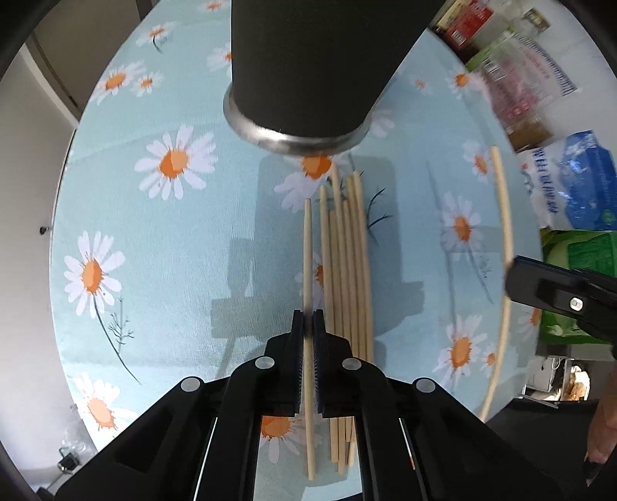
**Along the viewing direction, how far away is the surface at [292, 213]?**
About 146 mm.

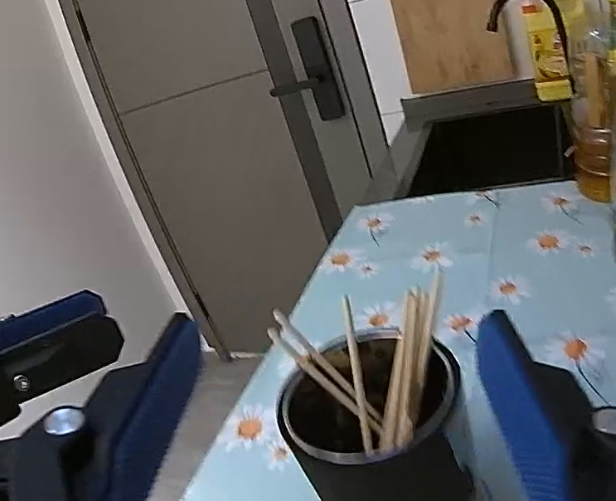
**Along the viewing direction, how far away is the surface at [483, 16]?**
About 1017 mm.

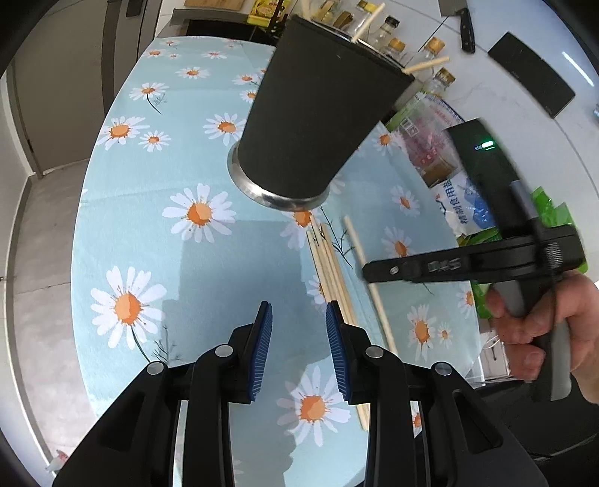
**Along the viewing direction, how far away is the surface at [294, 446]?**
About 130 mm.

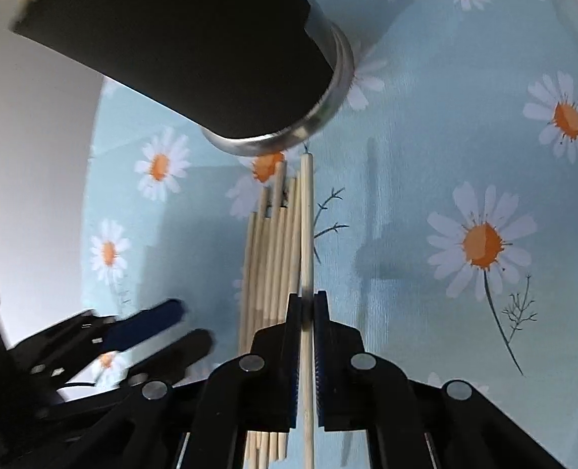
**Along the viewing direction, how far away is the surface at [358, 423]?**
About 67 mm.

